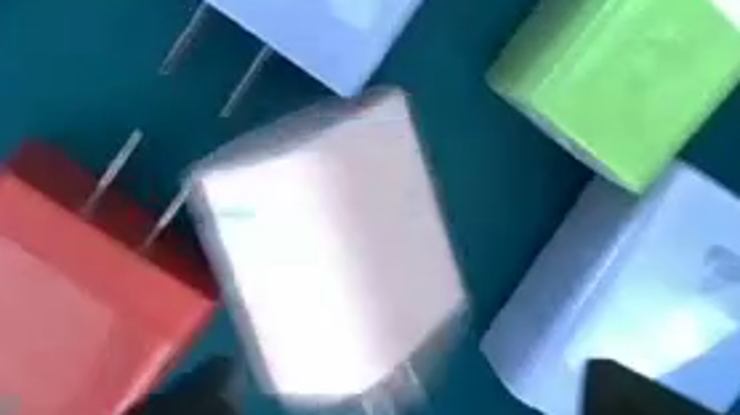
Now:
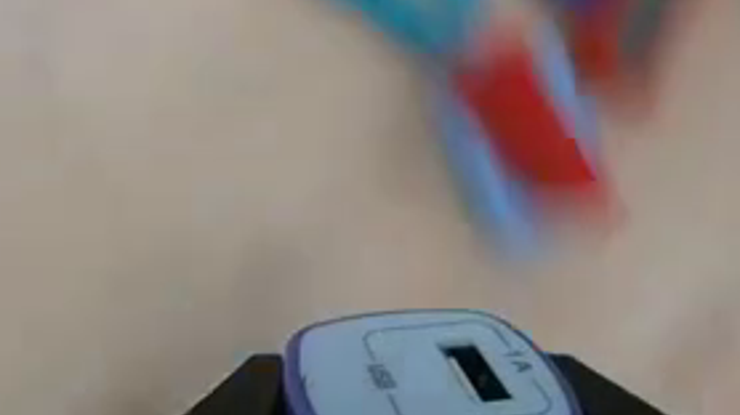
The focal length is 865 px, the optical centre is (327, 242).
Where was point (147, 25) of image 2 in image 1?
out of view
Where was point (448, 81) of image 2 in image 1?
out of view
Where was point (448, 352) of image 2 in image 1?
moved
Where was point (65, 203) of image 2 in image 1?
out of view
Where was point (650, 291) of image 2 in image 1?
out of view
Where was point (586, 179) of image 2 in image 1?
out of view
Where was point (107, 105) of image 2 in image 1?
out of view
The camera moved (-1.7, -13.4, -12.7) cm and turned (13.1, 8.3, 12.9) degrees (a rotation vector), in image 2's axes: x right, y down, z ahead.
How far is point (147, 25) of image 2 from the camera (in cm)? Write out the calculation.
Same point in image 1: out of view, so can't triangulate
Depth by eye ≈ 27.5 cm
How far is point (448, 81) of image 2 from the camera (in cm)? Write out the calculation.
Same point in image 1: out of view, so can't triangulate
Depth by eye ≈ 30.6 cm
